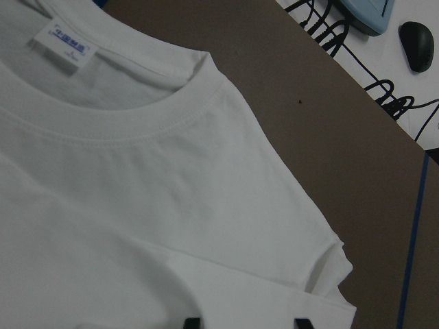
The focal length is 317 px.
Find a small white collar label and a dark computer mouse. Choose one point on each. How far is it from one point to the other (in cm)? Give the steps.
Small white collar label: pixel (63, 43), depth ≈ 19.9 cm
Dark computer mouse: pixel (414, 44), depth ≈ 64.0 cm
Difference across the image ≈ 51.9 cm
Depth difference = 64.0 − 19.9 = 44.1 cm
Straight-line distance = √(difference across the image² + depth difference²) = √(51.9² + 44.1²) = 68.1 cm
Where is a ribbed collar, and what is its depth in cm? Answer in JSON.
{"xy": [171, 109], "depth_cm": 23.3}
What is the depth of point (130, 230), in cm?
20.4
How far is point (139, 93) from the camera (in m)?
0.22
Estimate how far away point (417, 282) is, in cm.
35.9
